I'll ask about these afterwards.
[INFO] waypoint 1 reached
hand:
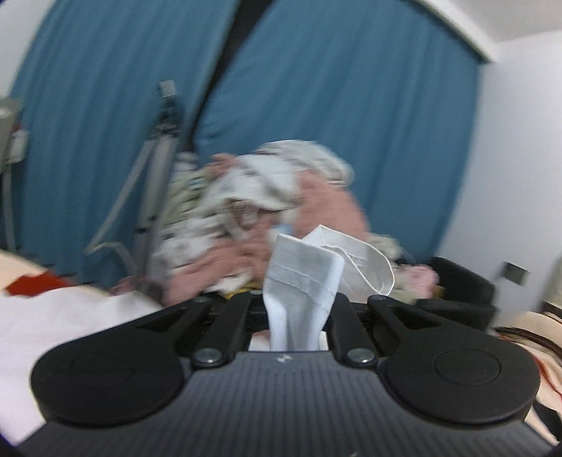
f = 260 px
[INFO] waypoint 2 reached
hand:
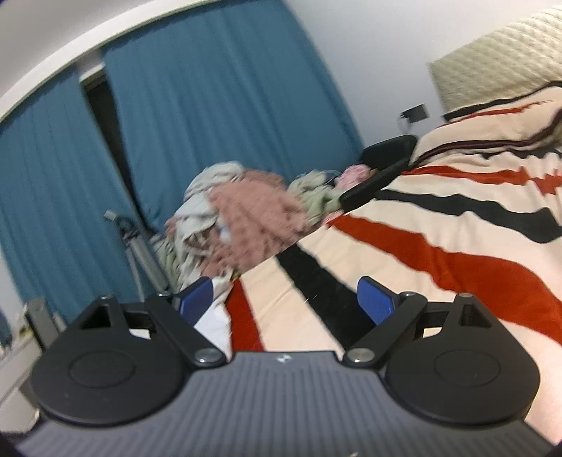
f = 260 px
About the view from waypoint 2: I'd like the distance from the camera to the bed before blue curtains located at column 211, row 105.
Depth: 166.5 cm.
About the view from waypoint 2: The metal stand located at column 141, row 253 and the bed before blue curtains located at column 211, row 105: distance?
~109.0 cm
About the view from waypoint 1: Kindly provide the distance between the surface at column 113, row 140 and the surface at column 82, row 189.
Approximately 31.1 cm.
